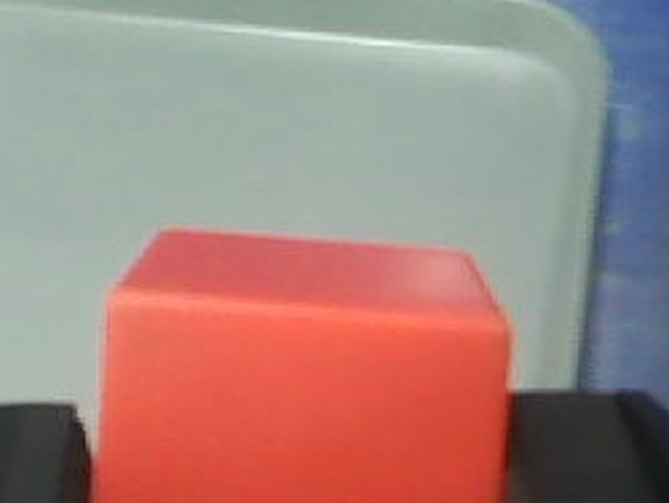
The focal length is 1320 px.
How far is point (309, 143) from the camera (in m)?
0.379
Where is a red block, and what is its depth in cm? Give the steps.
Pixel: (298, 474)
Endpoints: (101, 454), (499, 487)
Size in pixels = √((499 − 101)² + (487 − 454)²) = 399 px
Physical size ≈ 3.1 cm
Depth = focal length × physical size / size in pixels = 1320 × 3.1 / 399 = 10.3 cm
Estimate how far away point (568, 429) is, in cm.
10.7
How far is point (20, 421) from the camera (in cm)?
10.6
